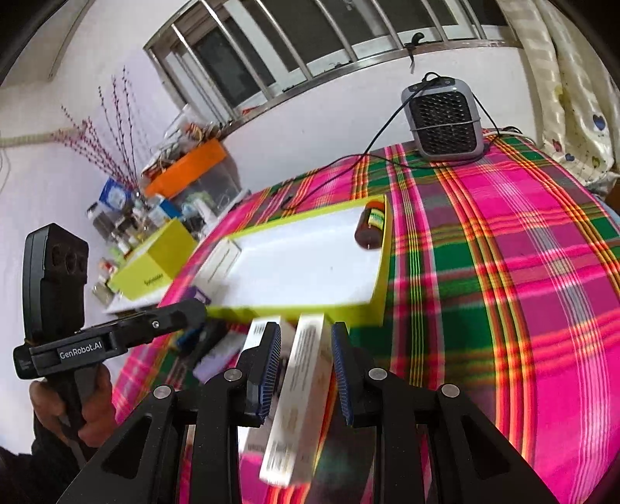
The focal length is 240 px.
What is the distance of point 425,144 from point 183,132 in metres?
0.682

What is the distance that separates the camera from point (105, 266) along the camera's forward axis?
78.8 cm

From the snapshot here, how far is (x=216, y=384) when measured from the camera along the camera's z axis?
7.4 cm

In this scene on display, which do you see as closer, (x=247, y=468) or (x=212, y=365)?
(x=247, y=468)

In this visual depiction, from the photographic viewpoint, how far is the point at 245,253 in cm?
38.3

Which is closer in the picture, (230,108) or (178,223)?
(178,223)

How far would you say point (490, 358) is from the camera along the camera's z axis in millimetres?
116

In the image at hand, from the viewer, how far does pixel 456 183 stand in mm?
263

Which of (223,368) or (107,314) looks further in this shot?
(107,314)

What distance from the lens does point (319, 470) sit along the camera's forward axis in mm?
117

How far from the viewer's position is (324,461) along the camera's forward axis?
0.397ft

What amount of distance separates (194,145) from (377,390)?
726mm

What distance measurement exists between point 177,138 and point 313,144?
412 mm

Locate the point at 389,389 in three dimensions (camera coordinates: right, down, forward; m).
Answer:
(0.028, 0.043, 0.071)

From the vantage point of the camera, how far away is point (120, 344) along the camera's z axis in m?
0.104

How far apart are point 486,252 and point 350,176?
30.9 cm

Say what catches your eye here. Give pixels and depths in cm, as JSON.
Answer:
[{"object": "grey heater", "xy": [444, 118], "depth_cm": 26.1}, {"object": "brown bottle", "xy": [369, 229], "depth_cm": 23.0}, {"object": "long white box", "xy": [300, 392], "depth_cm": 13.7}, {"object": "yellow box", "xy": [153, 262], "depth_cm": 45.4}]

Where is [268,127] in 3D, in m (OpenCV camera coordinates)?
(-0.125, -0.434, 0.651)
